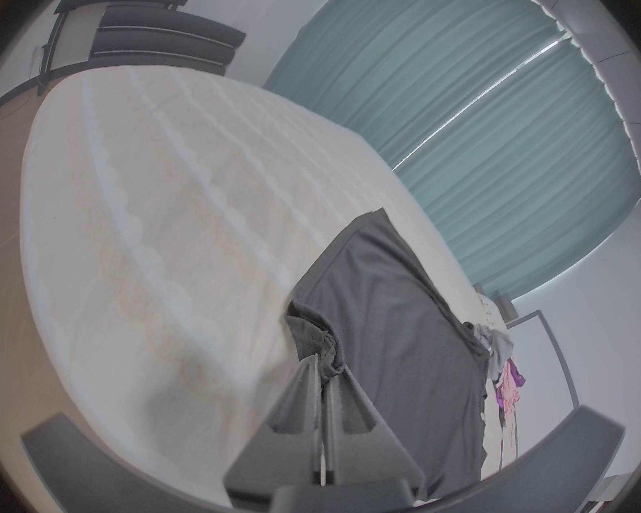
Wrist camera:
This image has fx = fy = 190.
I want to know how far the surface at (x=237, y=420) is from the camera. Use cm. 7.8 cm
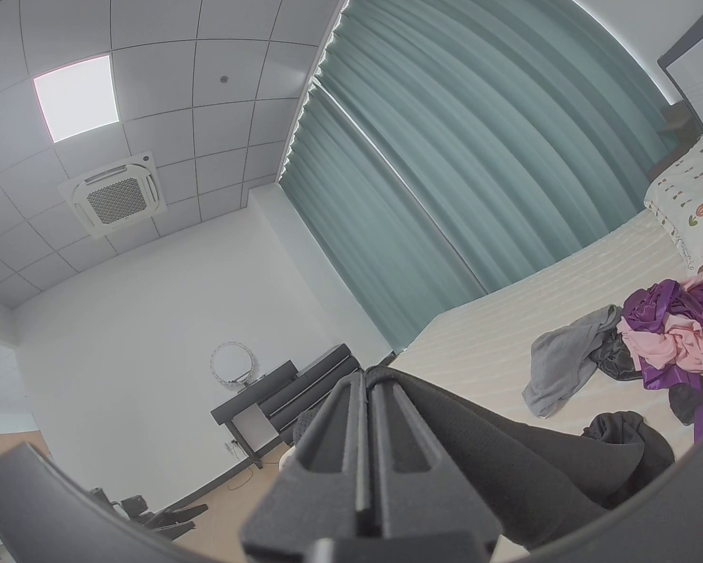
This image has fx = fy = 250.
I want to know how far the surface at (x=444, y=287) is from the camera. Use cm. 209.1 cm
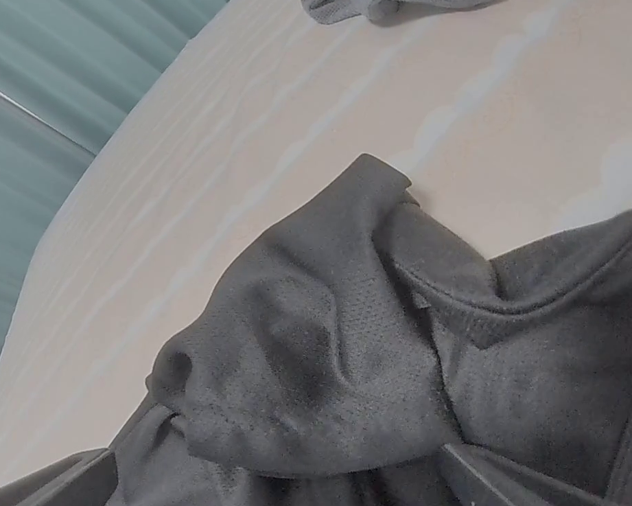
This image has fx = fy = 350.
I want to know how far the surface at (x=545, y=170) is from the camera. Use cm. 11.4 cm
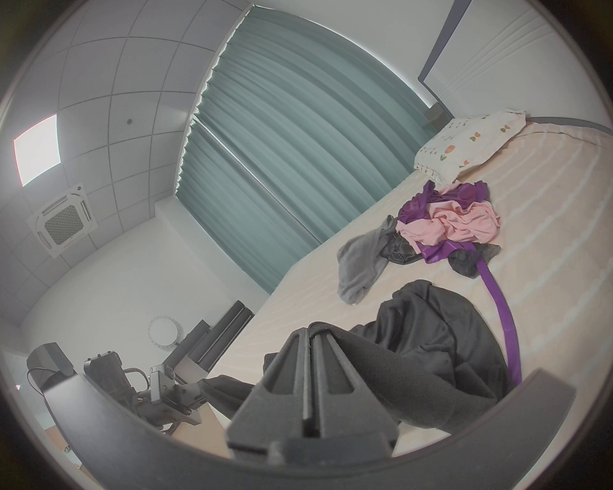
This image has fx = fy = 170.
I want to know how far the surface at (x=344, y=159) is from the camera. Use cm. 140.1 cm
